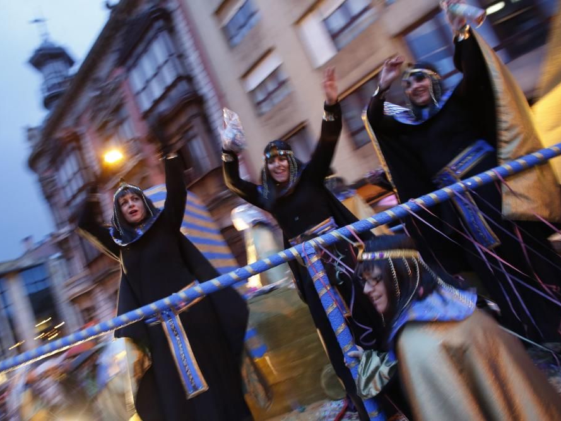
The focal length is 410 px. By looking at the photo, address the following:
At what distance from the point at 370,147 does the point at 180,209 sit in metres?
8.05

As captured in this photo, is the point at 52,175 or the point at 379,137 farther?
the point at 52,175

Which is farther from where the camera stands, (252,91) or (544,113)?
(252,91)

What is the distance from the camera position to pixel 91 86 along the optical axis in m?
18.3

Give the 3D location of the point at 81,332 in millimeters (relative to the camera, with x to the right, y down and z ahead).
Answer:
(-1025, 632, 2111)

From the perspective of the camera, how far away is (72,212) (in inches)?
842

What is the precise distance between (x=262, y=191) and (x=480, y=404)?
1893 mm

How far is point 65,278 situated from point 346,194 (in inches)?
930

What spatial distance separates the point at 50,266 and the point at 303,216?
25681 millimetres

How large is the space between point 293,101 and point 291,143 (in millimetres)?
1192

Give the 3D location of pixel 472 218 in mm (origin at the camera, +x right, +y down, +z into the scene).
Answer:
(1233, 49, 2610)

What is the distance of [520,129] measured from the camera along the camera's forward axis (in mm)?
2361

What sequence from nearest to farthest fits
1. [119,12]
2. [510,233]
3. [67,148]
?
[510,233] < [119,12] < [67,148]

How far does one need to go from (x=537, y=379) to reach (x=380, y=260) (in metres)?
0.74

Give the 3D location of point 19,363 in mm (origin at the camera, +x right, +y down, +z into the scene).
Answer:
(-1449, 847, 2272)

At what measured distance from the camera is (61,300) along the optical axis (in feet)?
76.1

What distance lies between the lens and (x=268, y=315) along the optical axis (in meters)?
3.79

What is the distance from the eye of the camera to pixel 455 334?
1513 millimetres

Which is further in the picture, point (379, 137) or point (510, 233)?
point (379, 137)

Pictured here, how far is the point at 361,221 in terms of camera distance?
186 centimetres

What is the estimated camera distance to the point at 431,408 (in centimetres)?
150

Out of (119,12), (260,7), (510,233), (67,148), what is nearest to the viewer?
(510,233)

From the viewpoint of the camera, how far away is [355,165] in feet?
34.3
